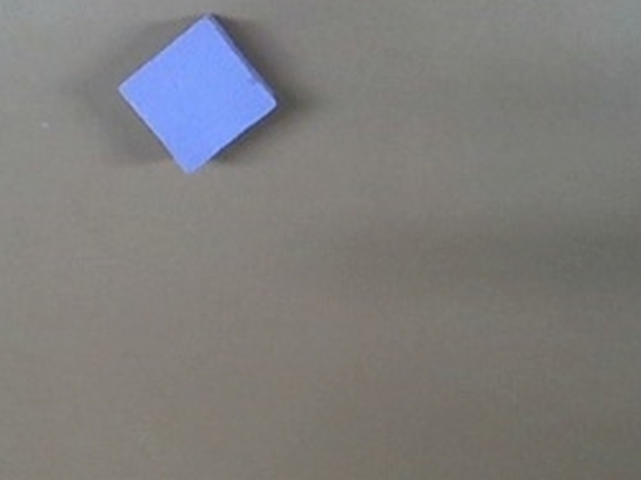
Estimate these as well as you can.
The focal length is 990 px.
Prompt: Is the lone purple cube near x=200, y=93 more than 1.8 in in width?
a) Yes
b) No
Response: a

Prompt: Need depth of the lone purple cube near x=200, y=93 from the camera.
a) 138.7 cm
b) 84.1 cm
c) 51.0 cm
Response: c

